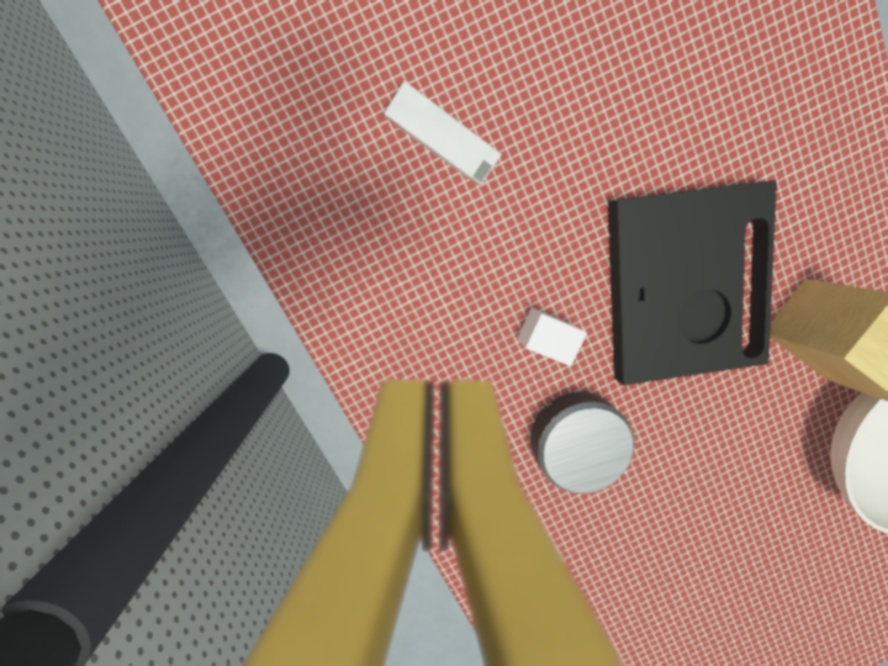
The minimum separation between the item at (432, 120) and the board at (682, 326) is 98 mm.
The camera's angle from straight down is 14°.
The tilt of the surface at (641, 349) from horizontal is 0°.
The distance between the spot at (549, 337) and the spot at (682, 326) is 124 mm.
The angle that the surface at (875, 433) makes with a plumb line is 90°.
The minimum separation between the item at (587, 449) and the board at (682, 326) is 19 mm.
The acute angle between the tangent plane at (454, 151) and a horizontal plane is 0°.
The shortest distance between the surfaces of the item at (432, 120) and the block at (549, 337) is 110 mm.
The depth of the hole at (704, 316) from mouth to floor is 8 mm.
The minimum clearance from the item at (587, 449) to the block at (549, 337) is 35 mm.
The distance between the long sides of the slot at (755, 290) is 20 mm.
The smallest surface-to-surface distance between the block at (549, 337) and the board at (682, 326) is 34 mm.
